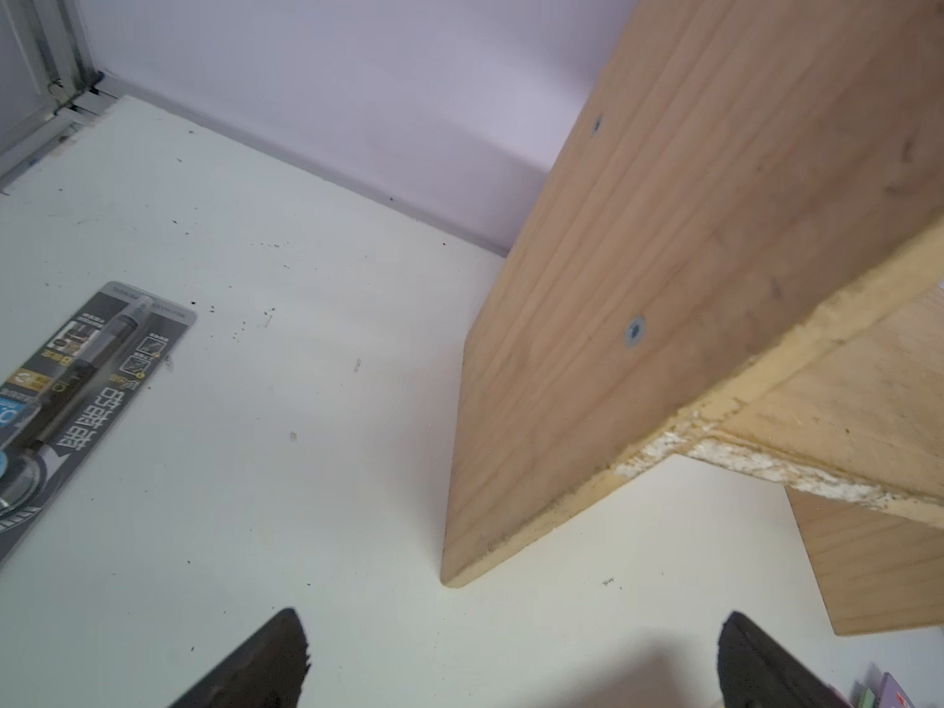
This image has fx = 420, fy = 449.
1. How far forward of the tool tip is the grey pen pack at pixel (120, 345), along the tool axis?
About 191 millimeters.
